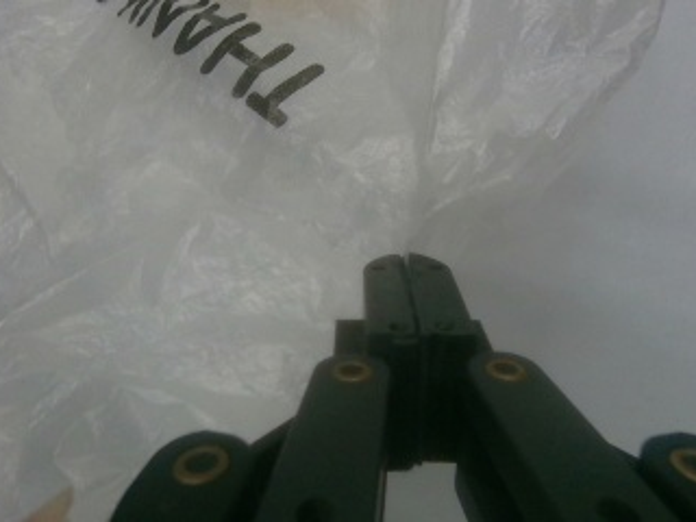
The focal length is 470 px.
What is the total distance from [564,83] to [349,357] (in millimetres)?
128

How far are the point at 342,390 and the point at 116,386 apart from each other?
108mm

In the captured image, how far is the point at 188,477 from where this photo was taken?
54mm

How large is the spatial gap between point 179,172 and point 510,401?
0.152m

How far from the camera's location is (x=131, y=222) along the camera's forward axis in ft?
0.575

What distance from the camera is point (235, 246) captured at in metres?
0.165

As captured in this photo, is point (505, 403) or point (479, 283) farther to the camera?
point (479, 283)

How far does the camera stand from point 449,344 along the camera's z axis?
77mm

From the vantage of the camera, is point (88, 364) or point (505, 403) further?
point (88, 364)

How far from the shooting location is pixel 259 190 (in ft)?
0.556

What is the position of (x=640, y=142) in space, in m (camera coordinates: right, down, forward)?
(0.105, -0.043, 0.166)

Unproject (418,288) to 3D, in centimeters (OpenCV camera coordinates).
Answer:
(1.4, 0.5, 9.1)

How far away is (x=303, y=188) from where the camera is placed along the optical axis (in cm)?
16.6

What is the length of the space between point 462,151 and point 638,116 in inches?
3.00

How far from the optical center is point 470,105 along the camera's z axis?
0.152 m

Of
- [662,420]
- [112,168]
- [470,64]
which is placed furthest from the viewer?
[112,168]

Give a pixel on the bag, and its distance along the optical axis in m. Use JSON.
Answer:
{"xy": [170, 218], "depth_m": 0.173}

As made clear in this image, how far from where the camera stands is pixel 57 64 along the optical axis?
0.206 m
